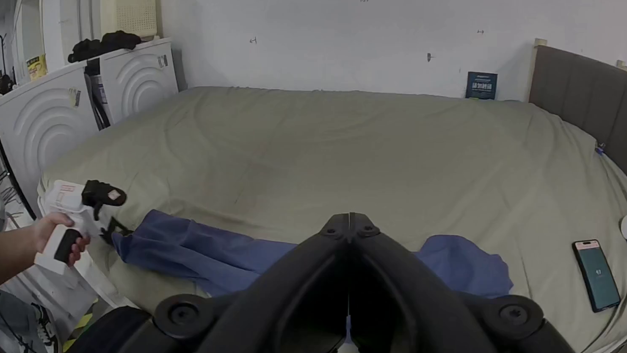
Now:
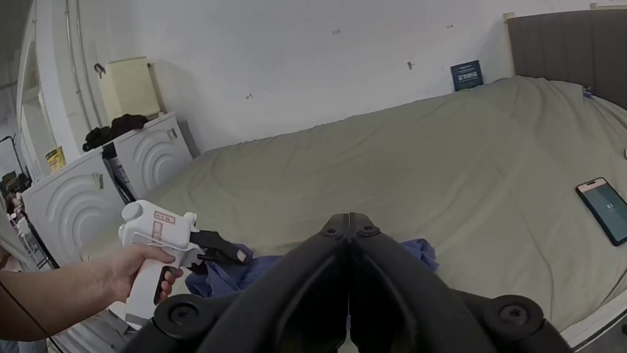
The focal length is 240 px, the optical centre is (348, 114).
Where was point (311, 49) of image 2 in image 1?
[332, 10]
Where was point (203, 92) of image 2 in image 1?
[206, 24]
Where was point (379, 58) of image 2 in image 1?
[400, 40]
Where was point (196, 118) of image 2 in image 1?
[191, 50]
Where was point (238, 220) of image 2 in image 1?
[214, 178]
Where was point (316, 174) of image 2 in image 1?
[309, 147]
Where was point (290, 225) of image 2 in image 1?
[271, 200]
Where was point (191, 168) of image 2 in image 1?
[174, 101]
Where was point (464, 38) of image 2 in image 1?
[490, 48]
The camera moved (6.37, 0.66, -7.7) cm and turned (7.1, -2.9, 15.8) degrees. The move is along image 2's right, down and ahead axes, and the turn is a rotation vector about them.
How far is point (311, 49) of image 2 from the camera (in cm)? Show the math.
In image 1: (332, 10)
Lens distortion: too large to triangulate
Depth by eye ≈ 131.5 cm
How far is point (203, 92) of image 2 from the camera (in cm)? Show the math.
In image 1: (206, 24)
Lens distortion: too large to triangulate
Depth by eye ≈ 148.0 cm
